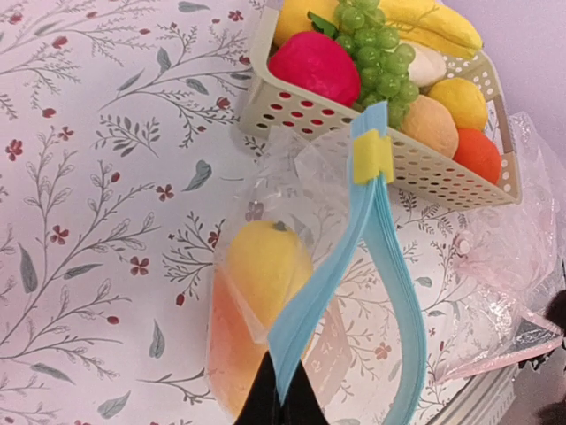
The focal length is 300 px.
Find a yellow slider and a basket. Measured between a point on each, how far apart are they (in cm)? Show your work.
Yellow slider: at (372, 159), depth ~ 8.1 cm
Basket: at (425, 173), depth ~ 23.0 cm
Gap in the image plane ~ 9.6 cm
Depth gap = 23.0 - 8.1 = 14.9 cm
Total distance = sqrt(gap in the image plane**2 + depth gap**2) = sqrt(9.6**2 + 14.9**2) = 17.7 cm
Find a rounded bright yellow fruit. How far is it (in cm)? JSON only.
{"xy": [458, 95], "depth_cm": 27.1}
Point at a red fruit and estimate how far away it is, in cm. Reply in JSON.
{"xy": [311, 62], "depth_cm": 18.1}
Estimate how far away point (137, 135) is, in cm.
20.3
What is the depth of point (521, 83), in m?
0.442
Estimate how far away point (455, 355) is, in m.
0.275
